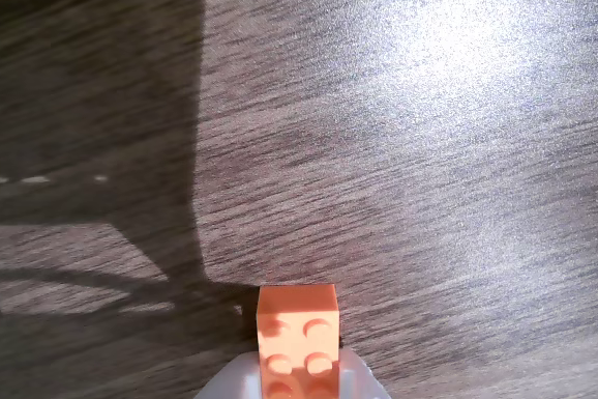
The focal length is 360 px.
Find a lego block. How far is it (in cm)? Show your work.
Pixel: (296, 316)
Edges: (260, 361), (337, 359)
Size in the image = sqrt((337 - 260)^2 + (361 - 359)^2) = 77 px
Physical size: about 1.7 cm
Depth = focal length * physical size / size in the image = 360 * 1.7 / 77 = 7.9 cm
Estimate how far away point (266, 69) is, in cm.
6.5
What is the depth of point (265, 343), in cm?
7.7
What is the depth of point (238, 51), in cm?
6.4
